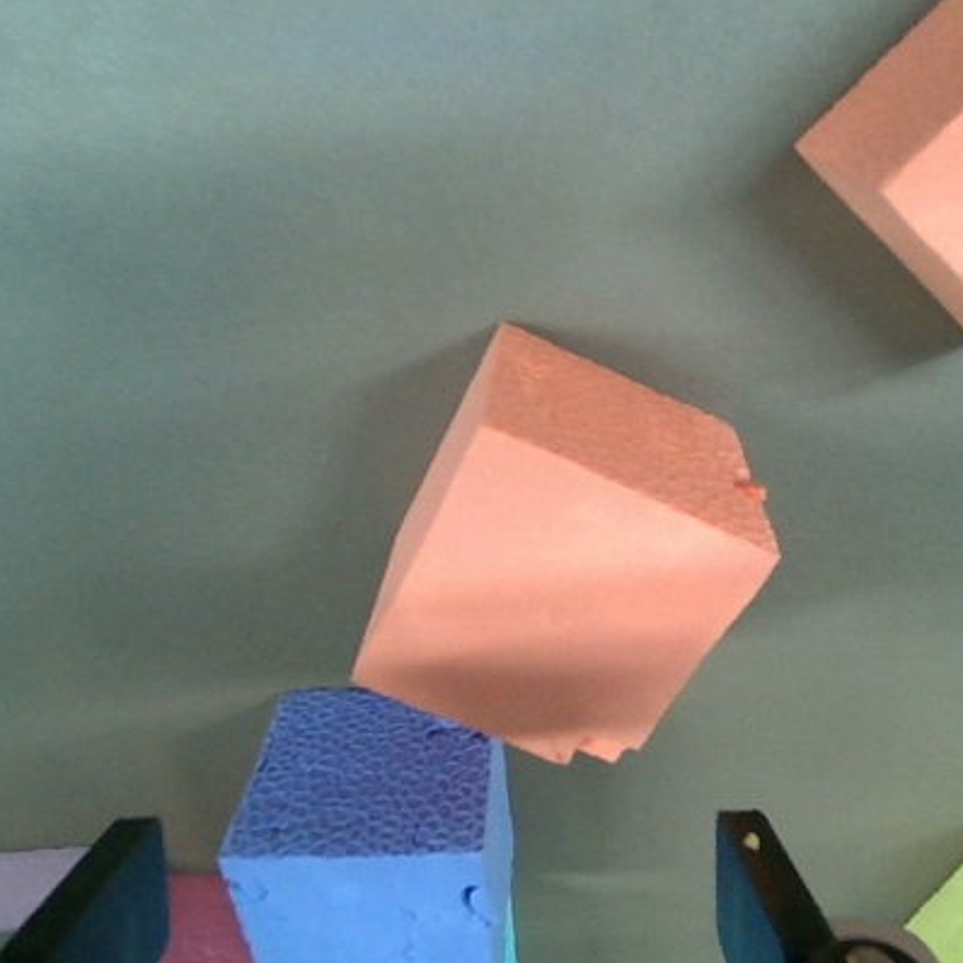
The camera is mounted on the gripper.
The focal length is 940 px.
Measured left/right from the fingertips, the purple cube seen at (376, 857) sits 1.7 cm to the left.
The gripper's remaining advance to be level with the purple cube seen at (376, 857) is 3.6 cm.
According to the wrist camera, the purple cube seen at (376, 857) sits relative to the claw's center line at 2.5 cm down.
